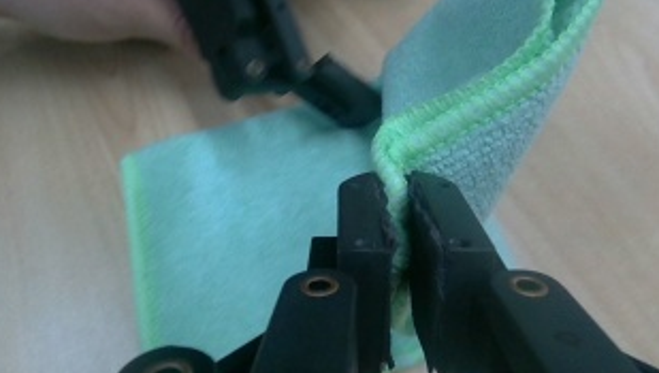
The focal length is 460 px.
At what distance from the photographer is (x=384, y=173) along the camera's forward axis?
100mm

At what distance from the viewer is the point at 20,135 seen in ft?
0.77

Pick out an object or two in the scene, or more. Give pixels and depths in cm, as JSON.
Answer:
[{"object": "cloth", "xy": [212, 218], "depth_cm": 19.8}]

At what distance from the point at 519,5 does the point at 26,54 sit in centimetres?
26.0

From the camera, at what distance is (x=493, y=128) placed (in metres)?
0.10

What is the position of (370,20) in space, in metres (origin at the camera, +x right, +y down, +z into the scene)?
(0.022, -0.090, 0.248)

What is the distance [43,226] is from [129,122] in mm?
61

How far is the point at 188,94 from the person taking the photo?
0.24m

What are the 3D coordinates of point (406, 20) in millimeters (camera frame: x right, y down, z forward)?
(42, -89, 246)

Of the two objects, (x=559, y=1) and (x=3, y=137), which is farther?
(x=3, y=137)

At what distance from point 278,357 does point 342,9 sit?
0.23 metres

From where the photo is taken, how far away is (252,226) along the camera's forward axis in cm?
19.5

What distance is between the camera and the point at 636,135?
201mm

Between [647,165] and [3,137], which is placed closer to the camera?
[647,165]

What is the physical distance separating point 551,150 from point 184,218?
163 millimetres

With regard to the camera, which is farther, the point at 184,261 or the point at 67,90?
the point at 67,90

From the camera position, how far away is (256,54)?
171 millimetres

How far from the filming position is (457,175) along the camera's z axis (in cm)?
10.7
